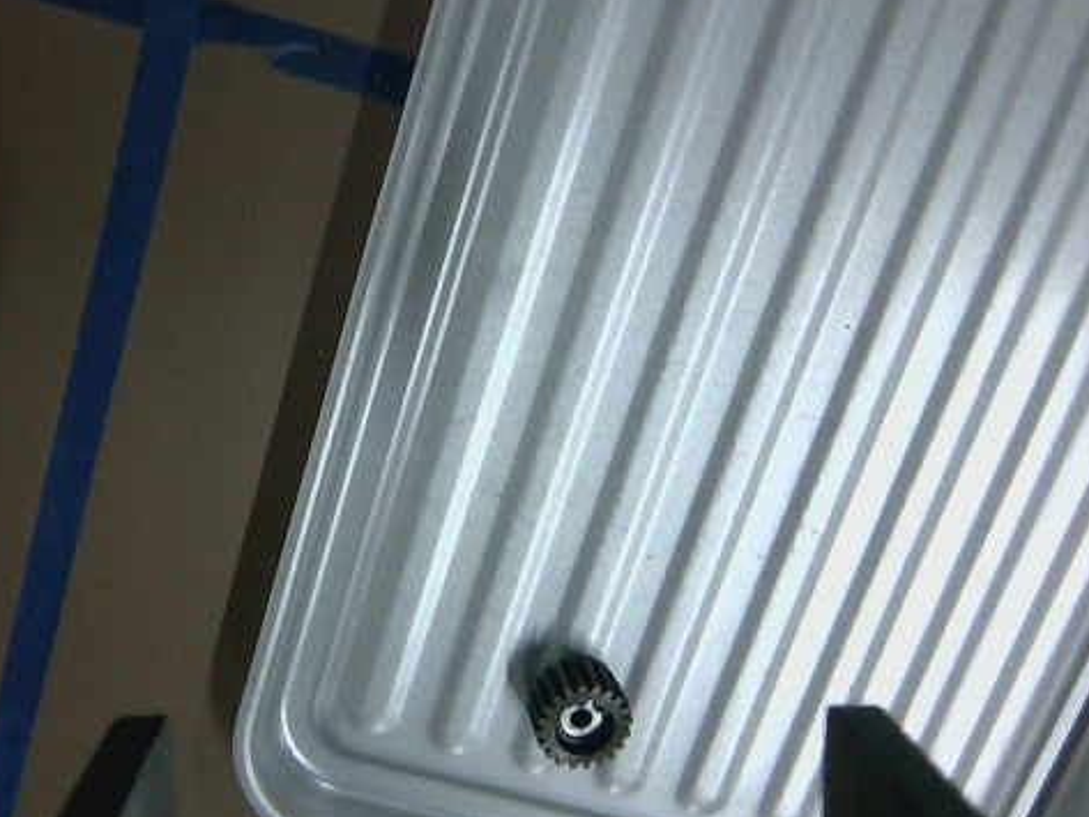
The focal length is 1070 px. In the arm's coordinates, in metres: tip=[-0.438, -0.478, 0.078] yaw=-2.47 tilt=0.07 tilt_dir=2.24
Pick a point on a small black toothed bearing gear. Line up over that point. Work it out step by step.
Small black toothed bearing gear: at (579, 705)
Where the gripper would land: (465, 543)
Gap right in the image ~ 0.024 m
Gap up in the image ~ -0.036 m
Image right, in the arm's axes = (cos(yaw), sin(yaw)) = (cos(-2.47), sin(-2.47)) = (-0.783, -0.622)
Image up, in the arm's axes = (-sin(yaw), cos(yaw)) = (0.622, -0.783)
Move = gap right * image right + gap up * image up = 0.024 * (-0.783, -0.622) + (-0.036) * (0.622, -0.783) = (-0.041, 0.013) m
Goal = tip + move = (-0.438, -0.478) + (-0.041, 0.013) = (-0.479, -0.465) m
Distance to move = sqrt((-0.041)**2 + 0.013**2) = 0.043 m
Lined up before moving (within 0.02 m)? 0.043 >= 0.02, so no
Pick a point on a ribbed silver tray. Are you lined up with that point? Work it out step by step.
Ribbed silver tray: at (737, 390)
Where the gripper would land: (465, 543)
Gap right in the image ~ 0.059 m
Gap up in the image ~ 0.034 m
Image right, in the arm's axes = (cos(yaw), sin(yaw)) = (cos(-2.47), sin(-2.47)) = (-0.783, -0.622)
Image up, in the arm's axes = (-sin(yaw), cos(yaw)) = (0.622, -0.783)
Move = gap right * image right + gap up * image up = 0.059 * (-0.783, -0.622) + 0.034 * (0.622, -0.783) = (-0.025, -0.063) m
Goal = tip + move = (-0.438, -0.478) + (-0.025, -0.063) = (-0.463, -0.541) m
Distance to move = sqrt((-0.025)**2 + (-0.063)**2) = 0.068 m
Lined up (within 0.02 m)? 0.068 >= 0.02, so no
